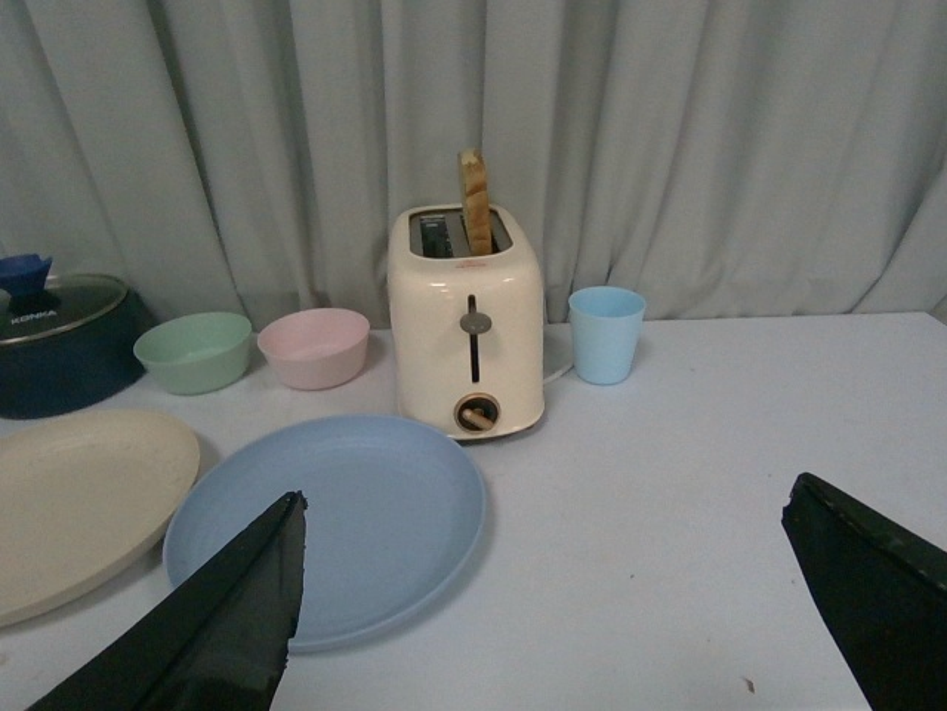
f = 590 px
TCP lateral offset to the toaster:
Left 1.4 cm
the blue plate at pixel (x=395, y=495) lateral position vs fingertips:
Left 7.2 cm
